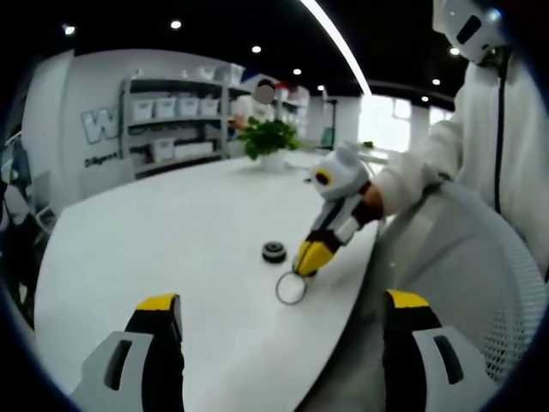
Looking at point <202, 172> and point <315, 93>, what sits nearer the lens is point <202, 172>.
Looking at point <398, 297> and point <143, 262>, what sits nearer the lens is point <398, 297>.
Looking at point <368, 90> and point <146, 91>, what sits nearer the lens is point <146, 91>.
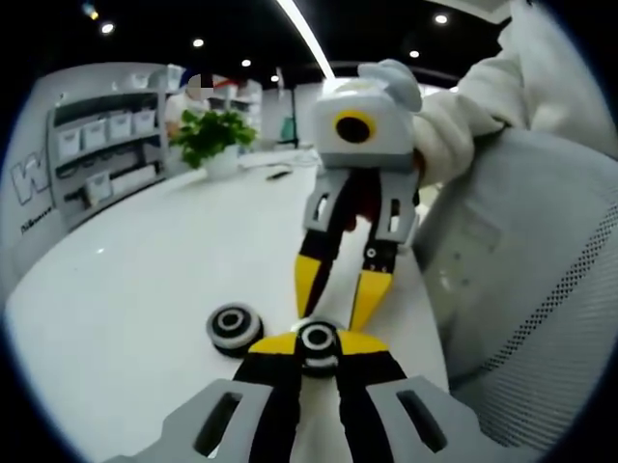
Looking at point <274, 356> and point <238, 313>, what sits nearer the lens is point <274, 356>.
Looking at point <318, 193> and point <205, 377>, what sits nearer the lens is point <205, 377>.
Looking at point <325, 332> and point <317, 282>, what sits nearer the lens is point <325, 332>.
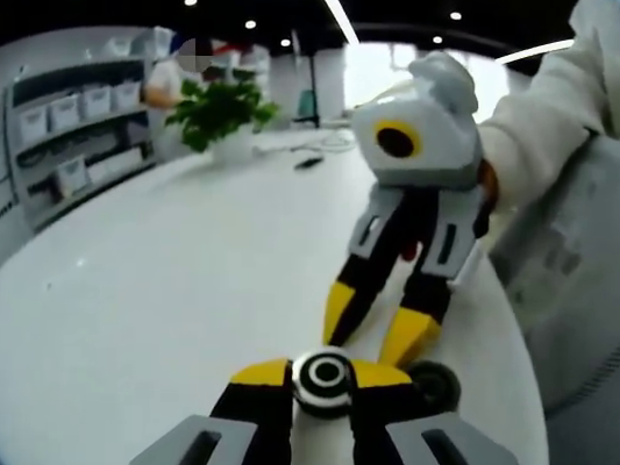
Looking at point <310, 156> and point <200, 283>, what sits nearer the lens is point <200, 283>.
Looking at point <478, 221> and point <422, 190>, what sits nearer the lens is point <478, 221>.
